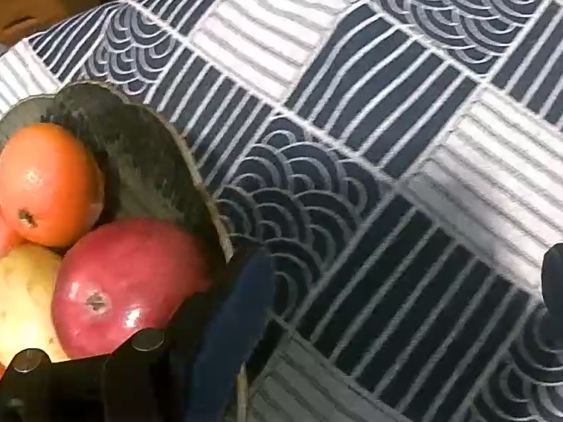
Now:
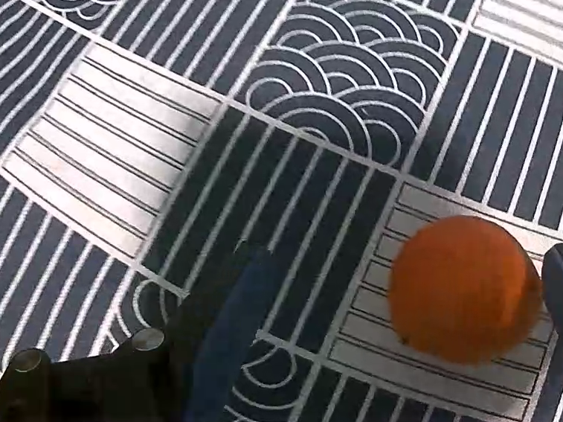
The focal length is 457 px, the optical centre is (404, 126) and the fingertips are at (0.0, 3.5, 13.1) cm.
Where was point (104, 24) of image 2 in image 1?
[491, 72]
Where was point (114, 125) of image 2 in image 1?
[517, 169]
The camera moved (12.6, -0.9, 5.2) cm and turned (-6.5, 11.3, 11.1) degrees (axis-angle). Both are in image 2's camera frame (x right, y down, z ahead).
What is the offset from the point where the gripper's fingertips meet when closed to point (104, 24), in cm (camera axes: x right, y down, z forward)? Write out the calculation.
In image 1: (491, 72)
Lens distortion: too large to triangulate
Depth ~ 16.9 cm
Right of the camera ~ -13.4 cm
Down from the camera ~ -4.6 cm
From the fingertips = (right, down, depth) - fingertips = (-13.4, -4.6, 16.9) - (0.0, 3.5, 13.1) = (-13.4, -8.1, 3.8) cm
Is that point where the fingertips would close? no
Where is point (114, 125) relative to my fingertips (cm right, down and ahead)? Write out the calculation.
In image 1: (517, 169)
Lens distortion: too large to triangulate
Depth ~ 15.5 cm
Right of the camera ~ -11.5 cm
Down from the camera ~ 0.0 cm
From the fingertips = (right, down, depth) - fingertips = (-11.5, 0.0, 15.5) - (0.0, 3.5, 13.1) = (-11.5, -3.5, 2.4) cm
Is that point where the fingertips would close? no
